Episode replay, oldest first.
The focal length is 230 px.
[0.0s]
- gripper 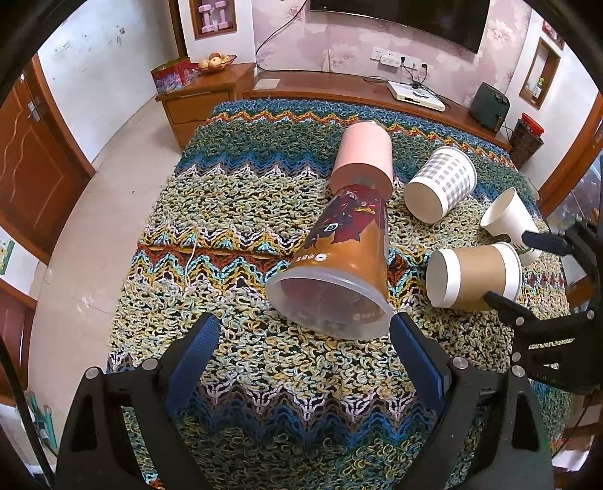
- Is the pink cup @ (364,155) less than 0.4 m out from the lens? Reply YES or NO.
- YES
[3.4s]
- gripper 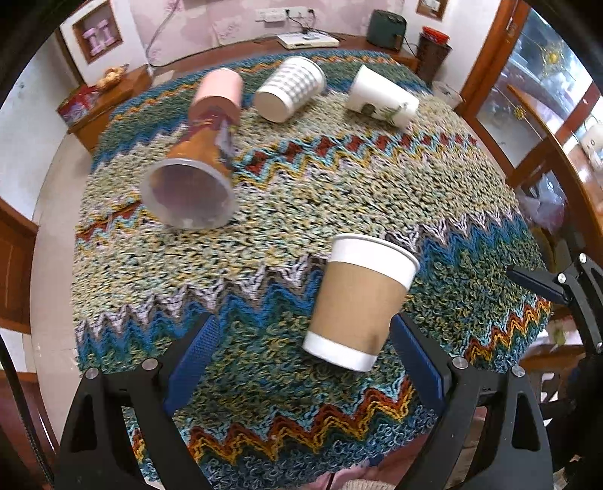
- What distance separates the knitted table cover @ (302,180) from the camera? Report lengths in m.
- Approx. 0.24 m
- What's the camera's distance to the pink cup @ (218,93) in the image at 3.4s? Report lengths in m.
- Approx. 0.21 m
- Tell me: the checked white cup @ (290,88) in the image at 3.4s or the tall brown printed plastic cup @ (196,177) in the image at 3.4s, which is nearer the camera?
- The tall brown printed plastic cup
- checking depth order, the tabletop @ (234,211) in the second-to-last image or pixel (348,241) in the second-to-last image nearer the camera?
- Pixel (348,241) in the second-to-last image
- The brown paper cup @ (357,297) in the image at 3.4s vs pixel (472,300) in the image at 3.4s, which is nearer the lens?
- The brown paper cup @ (357,297) in the image at 3.4s
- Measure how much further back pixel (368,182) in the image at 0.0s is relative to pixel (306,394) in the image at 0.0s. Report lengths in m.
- Approx. 0.05 m
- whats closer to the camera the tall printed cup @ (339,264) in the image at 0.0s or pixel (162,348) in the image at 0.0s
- The tall printed cup @ (339,264) in the image at 0.0s
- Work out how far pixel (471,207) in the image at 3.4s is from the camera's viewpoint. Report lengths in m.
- Approx. 0.24 m
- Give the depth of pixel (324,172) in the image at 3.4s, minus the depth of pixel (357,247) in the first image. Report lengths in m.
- 0.10 m
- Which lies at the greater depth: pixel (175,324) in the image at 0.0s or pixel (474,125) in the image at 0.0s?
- Pixel (474,125) in the image at 0.0s
